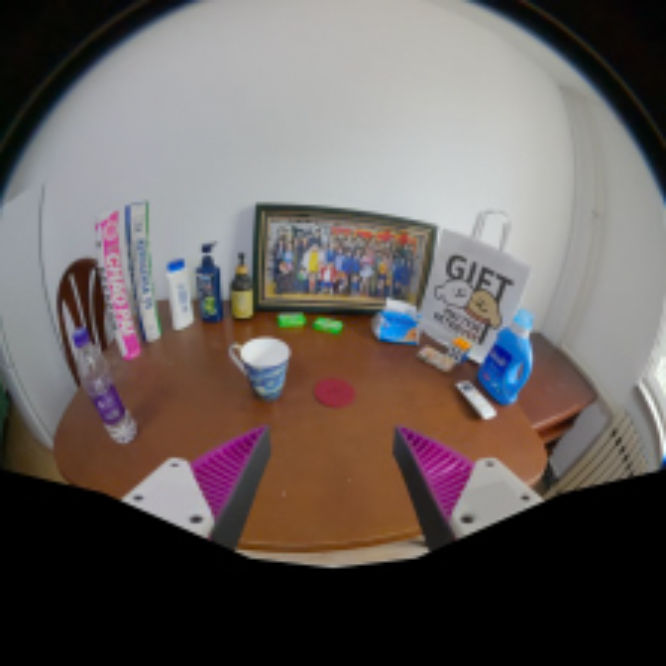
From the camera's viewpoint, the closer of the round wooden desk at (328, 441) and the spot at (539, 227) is the round wooden desk at (328, 441).
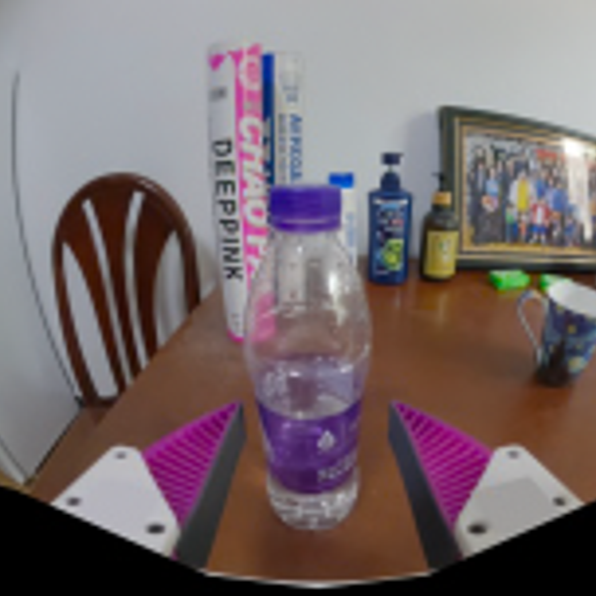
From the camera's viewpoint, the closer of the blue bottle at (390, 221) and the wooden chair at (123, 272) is the blue bottle.
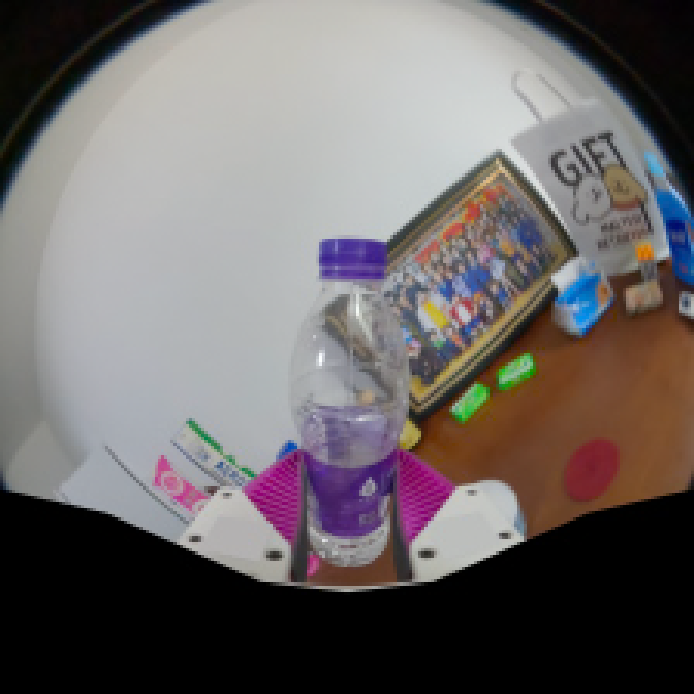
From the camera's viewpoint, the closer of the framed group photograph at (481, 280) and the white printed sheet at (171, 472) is the white printed sheet.
